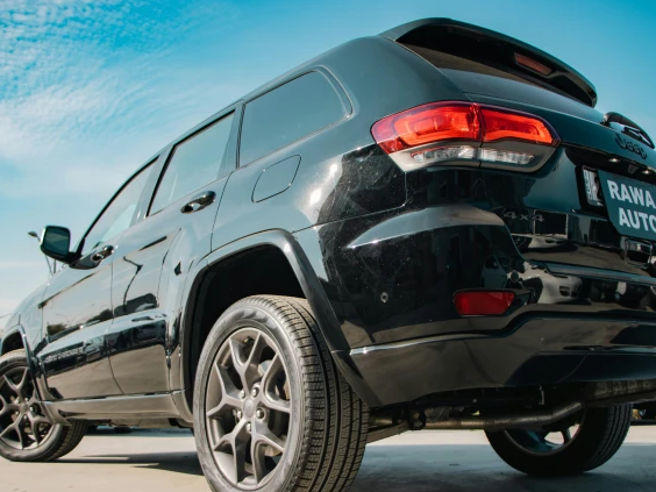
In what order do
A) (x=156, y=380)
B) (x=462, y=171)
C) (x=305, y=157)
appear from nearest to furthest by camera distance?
(x=462, y=171) → (x=305, y=157) → (x=156, y=380)

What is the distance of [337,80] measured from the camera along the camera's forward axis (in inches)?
105

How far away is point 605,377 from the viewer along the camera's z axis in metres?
2.30

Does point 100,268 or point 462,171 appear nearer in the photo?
point 462,171

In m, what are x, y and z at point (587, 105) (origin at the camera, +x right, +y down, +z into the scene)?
(1.16, -0.63, 3.18)

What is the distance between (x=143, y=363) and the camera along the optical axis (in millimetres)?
3297

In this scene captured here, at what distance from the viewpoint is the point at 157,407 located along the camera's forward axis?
10.7 feet

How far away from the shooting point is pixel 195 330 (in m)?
3.01

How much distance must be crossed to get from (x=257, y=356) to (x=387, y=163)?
88cm

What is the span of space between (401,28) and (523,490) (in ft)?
6.86

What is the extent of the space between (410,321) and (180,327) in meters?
1.26

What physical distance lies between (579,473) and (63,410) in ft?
9.75

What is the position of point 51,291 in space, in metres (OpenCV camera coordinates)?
(-1.81, 0.30, 4.58)

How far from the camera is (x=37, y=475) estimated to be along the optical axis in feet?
13.2

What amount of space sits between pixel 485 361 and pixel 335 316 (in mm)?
503

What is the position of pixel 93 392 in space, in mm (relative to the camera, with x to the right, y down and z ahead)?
(-1288, 805, 3834)

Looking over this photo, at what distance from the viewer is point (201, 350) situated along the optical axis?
116 inches

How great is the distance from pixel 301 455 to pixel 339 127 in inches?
44.5

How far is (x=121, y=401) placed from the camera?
3.55 metres

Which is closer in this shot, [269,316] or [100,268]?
[269,316]

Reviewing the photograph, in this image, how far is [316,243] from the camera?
2.36 meters

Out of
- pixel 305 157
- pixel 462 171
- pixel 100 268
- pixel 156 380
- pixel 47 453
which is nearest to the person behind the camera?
pixel 462 171

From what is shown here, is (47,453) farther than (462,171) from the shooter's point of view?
Yes
